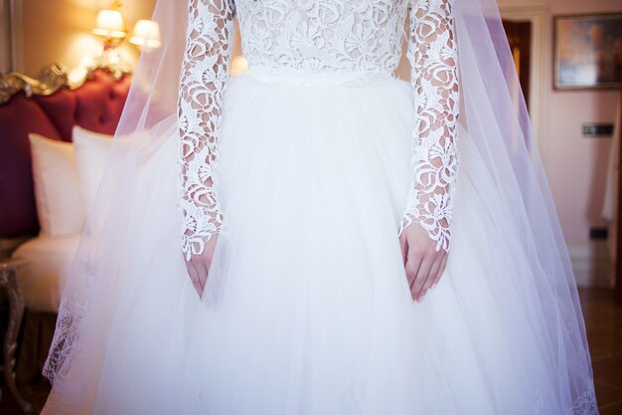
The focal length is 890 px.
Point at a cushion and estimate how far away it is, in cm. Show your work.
Pixel: (56, 187)
Endpoints: (47, 138), (65, 234)
Size in pixels = √((65 - 47)² + (234 - 138)²) = 98 px
Actual size ≈ 46.0 cm
Depth = focal length · actual size / size in pixels = 890 · 46.0 / 98 = 417.8 cm
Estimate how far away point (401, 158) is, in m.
2.272
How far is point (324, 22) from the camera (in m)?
2.281
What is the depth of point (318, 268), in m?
2.096
